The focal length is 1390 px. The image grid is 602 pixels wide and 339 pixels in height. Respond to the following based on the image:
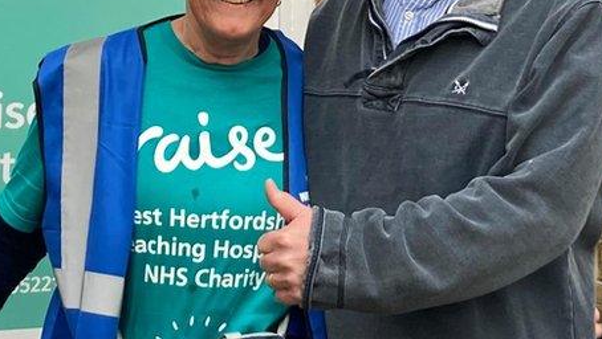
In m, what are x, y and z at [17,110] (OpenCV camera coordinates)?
(-0.69, -0.14, 3.39)

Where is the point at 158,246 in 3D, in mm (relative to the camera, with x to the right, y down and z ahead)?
(-238, 129, 2322)

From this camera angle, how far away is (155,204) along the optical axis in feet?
7.62

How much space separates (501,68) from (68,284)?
808 millimetres

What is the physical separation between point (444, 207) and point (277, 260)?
265 mm

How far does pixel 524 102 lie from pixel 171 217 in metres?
0.61

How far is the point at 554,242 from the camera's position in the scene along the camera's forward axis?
215 centimetres

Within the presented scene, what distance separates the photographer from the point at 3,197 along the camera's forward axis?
98.0 inches

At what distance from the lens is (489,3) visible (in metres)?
2.28

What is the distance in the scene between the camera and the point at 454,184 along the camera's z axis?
7.35 ft

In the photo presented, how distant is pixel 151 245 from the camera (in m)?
2.32

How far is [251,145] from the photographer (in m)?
2.40

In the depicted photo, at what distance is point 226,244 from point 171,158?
172 mm

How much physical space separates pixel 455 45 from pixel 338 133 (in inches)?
10.5

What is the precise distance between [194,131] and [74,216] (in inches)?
9.7

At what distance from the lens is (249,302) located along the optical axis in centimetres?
234

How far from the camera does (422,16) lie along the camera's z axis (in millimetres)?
2413

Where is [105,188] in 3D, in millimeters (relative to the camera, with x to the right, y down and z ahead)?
(-324, 32, 2303)
